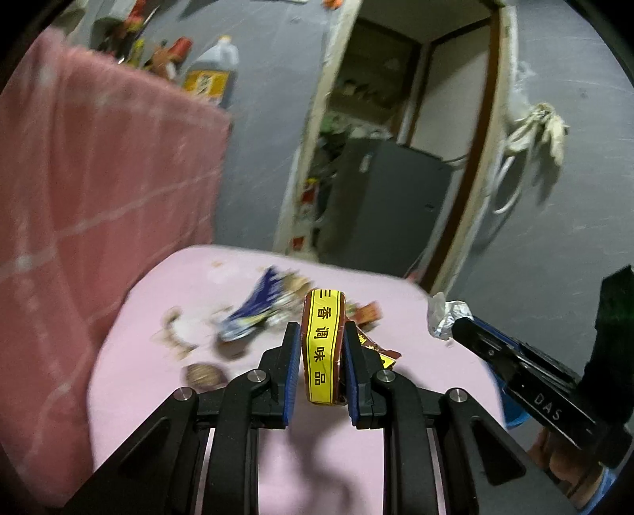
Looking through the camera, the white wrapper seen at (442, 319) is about 6.4 inches away.
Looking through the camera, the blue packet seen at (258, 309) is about 9.5 inches away.
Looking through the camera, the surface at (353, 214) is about 47.6 inches away.
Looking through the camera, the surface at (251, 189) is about 26.7 inches away.
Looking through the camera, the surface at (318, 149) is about 61.6 inches away.
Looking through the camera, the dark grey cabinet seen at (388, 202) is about 45.1 inches away.
